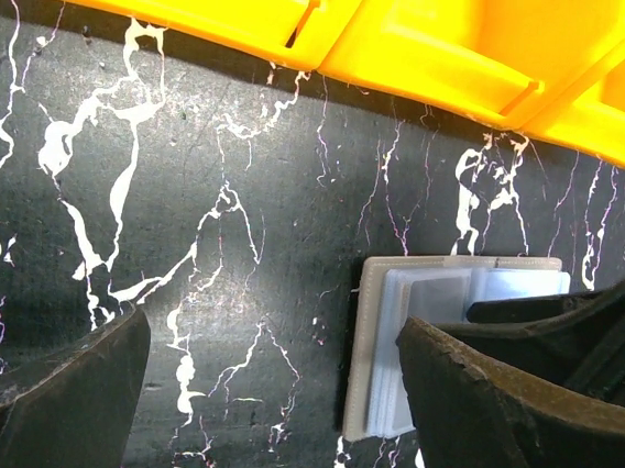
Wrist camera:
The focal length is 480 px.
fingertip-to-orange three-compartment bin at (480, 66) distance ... 0.151 metres
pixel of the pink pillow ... No pink pillow in view
